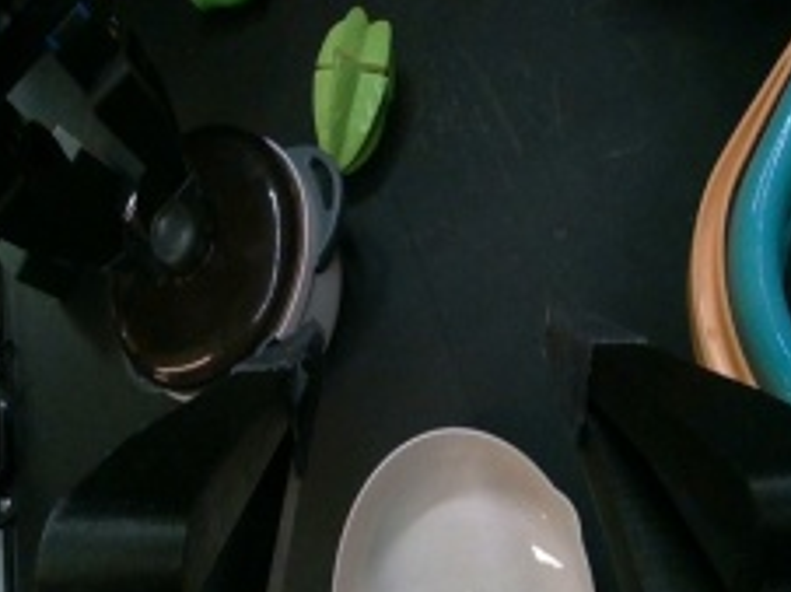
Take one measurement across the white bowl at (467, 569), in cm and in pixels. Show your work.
True size: about 11.1 cm
Opposite edges: (334, 574), (589, 574)
Size in the image = 589 - 334 = 255 px
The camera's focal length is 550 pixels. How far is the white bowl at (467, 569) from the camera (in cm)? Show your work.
Distance = focal length * true size / size in the image = 550 * 11.1 / 255 = 23.9 cm
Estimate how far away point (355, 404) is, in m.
0.289
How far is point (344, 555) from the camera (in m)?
0.249
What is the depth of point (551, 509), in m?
0.226
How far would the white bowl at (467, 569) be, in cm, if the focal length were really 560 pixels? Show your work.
Distance = focal length * true size / size in the image = 560 * 11.1 / 255 = 24.4 cm
